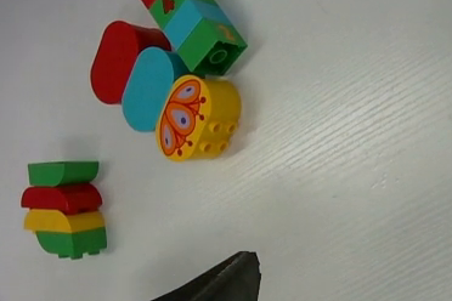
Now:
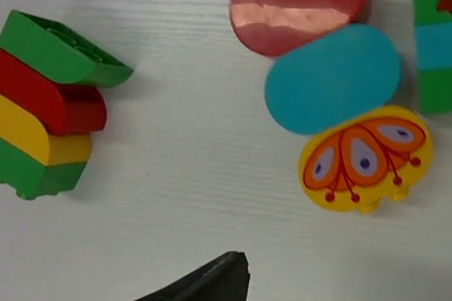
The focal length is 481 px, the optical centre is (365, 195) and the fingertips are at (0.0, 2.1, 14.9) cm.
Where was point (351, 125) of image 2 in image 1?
[166, 105]
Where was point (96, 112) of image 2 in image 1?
[93, 195]
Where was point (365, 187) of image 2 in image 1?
[190, 133]
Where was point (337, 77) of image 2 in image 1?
[147, 86]
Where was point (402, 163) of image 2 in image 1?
[198, 105]
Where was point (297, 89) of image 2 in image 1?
[136, 108]
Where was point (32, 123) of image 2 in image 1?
[57, 214]
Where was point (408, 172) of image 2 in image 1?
[203, 108]
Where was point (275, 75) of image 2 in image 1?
[125, 110]
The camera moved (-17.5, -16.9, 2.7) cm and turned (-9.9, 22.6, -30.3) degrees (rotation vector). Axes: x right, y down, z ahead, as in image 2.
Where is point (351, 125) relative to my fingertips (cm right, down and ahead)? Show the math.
In image 1: (166, 105)
Lens distortion: small
With the camera's turn undone = (166, 105) rotated by (9.9, -22.6, 30.3) degrees = (3, -205)
Shift in x = 3 - 351 = -348 px
Pixels from centre = 3 - 365 = -362 px
Depth = (focal length * move right - pixels from centre * move ahead) / shift = (481 * (-17.5) - (-362) * 2.7) / (-348) = (-8417.5 - (-977.4)) / (-348) = -7440.1 / (-348) = 21.4 cm
Right of the camera = (x - centre x) * depth / focal length = (351 - 365) * 21.4 / 481 = -0.6 cm
Down from the camera = (y - centre y) * depth / focal length = (125 - 195) * 21.4 / 481 = -3.1 cm
Offset = (right, down, depth) - fingertips = (-0.6, -3.1, 21.4) - (0.0, 2.1, 14.9) = (-0.6, -5.2, 6.5) cm
Is that point where the fingertips would close? no
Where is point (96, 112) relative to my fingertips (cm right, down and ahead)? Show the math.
In image 1: (93, 195)
Lens distortion: small
With the camera's turn undone = (93, 195) rotated by (9.9, -22.6, 30.3) degrees = (-178, -171)
Shift in y = -171 - 112 = -283 px
Pixels from centre = -171 - 195 = -366 px
Depth = (focal length * move down - pixels from centre * move ahead) / shift = (481 * (-16.9) - (-366) * 2.7) / (-283) = (-8128.9 - (-988.2)) / (-283) = -7140.7 / (-283) = 25.2 cm
Right of the camera ≈ -14.3 cm
Down from the camera ≈ -4.4 cm
Offset = (right, down, depth) - fingertips = (-14.3, -4.4, 25.2) - (0.0, 2.1, 14.9) = (-14.3, -6.5, 10.3) cm
Is that point where the fingertips would close? no
